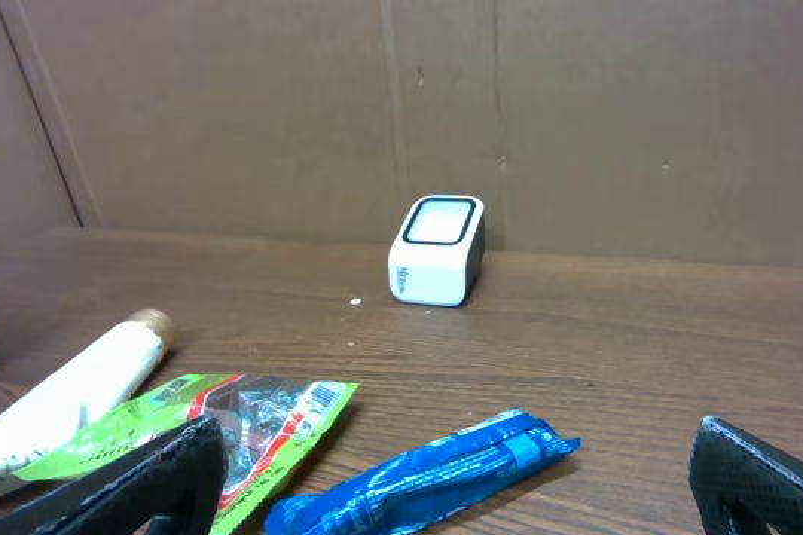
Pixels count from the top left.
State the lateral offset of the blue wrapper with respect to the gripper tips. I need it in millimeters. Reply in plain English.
To be in line with the blue wrapper, the fingertips should slide 5 mm left.
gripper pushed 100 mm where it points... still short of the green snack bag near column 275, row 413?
yes
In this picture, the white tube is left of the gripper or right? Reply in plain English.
In the photo, the white tube is found to the left of the gripper.
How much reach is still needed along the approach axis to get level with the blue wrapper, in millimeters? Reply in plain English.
The gripper's remaining advance to be level with the blue wrapper is 130 mm.
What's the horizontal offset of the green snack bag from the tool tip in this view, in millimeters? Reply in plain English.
The lateral move that lines the hand up with the green snack bag is 131 mm left.
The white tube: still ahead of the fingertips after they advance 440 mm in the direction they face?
no
